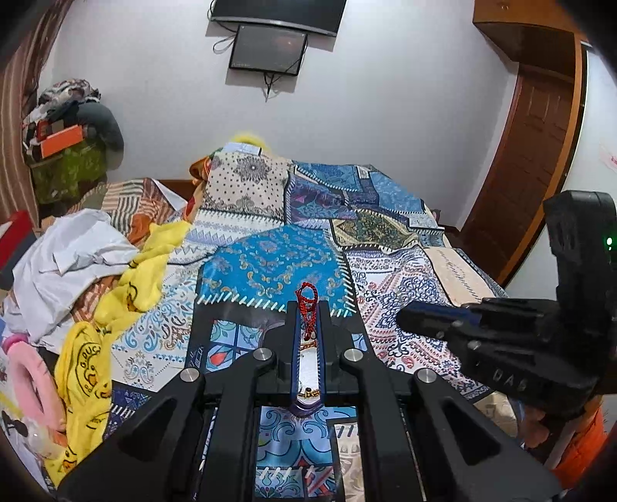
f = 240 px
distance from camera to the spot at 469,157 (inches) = 65.4
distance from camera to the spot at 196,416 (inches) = 1.9
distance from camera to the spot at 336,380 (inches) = 2.7
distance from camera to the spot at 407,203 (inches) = 31.7
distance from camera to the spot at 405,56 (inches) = 43.2
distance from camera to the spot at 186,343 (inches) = 9.4
